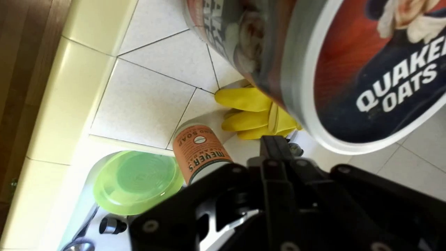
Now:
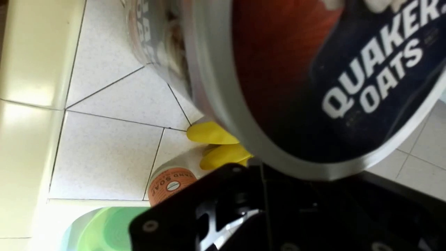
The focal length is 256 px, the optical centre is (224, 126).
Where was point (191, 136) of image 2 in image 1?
[218, 99]
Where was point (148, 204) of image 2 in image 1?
[172, 154]
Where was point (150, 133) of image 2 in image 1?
[184, 90]
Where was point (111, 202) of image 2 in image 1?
[139, 146]
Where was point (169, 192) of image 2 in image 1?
[196, 144]
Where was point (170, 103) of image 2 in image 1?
[206, 66]
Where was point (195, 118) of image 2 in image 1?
[224, 83]
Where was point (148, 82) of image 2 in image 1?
[191, 44]
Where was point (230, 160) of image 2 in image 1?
[249, 125]
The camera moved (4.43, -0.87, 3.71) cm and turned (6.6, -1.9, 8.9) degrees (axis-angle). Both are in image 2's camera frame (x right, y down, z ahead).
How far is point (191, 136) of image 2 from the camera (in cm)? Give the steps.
In image 1: (218, 99)
Lens distortion: small
Corrected for the turn = (218, 99) rotated by (-6.6, 1.9, -8.9) degrees = (225, 129)
Parallax in x = 225 - 191 = 34 px
Pixels from centre = 225 - 224 = 1 px
Depth = (focal length * move right - pixels from centre * move ahead) / parallax = (256 * 4.43 - 1 * 3.71) / 34 = (1134.08 - 3.71) / 34 = 1130.37 / 34 = 33.2 cm
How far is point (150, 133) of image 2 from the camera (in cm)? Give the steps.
In image 1: (184, 90)
Lens distortion: small
Corrected for the turn = (184, 90) rotated by (-6.6, 1.9, -8.9) degrees = (190, 126)
Parallax in x = 190 - 150 = 40 px
Pixels from centre = 190 - 224 = -34 px
Depth = (focal length * move right - pixels from centre * move ahead) / parallax = (256 * 4.43 - (-34) * 3.71) / 40 = (1134.08 - (-126.14)) / 40 = 1260.22 / 40 = 31.5 cm
